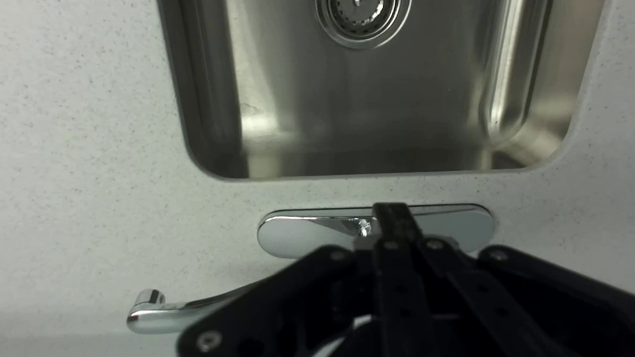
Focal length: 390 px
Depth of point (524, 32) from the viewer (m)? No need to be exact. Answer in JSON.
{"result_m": 0.46}
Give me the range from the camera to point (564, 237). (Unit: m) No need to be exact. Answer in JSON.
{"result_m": 0.44}
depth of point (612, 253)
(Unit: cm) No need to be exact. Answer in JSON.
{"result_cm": 45}
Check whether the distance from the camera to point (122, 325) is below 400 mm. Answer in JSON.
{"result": false}
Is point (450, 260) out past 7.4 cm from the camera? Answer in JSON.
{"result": true}
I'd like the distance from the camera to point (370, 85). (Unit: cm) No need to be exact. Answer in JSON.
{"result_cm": 51}
